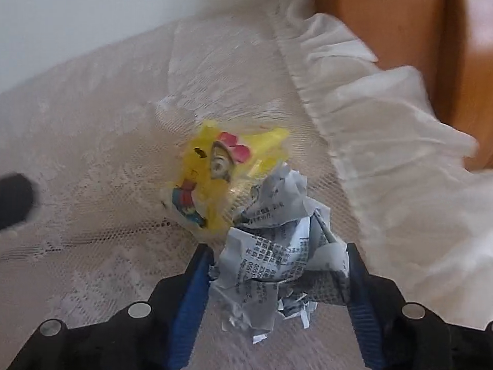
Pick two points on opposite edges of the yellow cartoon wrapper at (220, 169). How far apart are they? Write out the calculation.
Real size ≈ 6.1 cm
Endpoints: (178, 221), (251, 132)
Apparent size = √((251 − 178)² + (221 − 132)²) = 115 px
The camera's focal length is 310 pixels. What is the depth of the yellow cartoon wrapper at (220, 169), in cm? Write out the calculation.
Distance = focal length × real size ÷ apparent size = 310 × 6.1 ÷ 115 = 16.4 cm
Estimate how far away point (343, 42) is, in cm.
26.2
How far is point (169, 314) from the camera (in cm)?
7.6
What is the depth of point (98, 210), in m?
0.18
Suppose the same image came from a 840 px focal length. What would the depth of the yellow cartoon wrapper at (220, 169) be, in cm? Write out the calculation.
Distance = focal length × real size ÷ apparent size = 840 × 6.1 ÷ 115 = 44.6 cm
